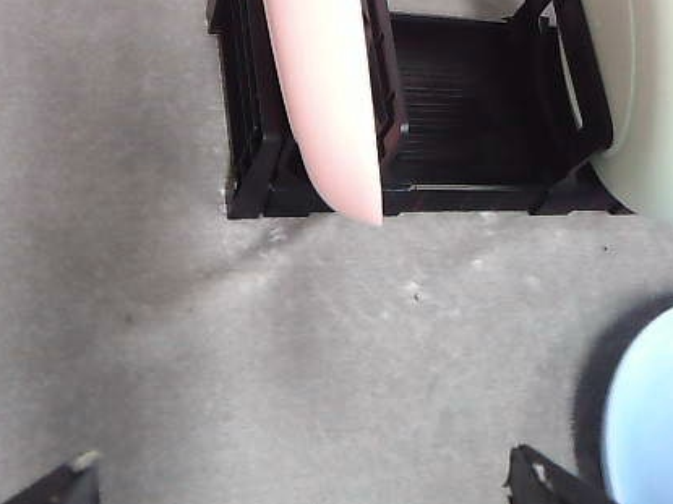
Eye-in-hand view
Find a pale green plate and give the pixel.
665,52

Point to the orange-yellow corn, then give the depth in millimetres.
The camera can't see the orange-yellow corn from here.

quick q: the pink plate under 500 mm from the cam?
yes

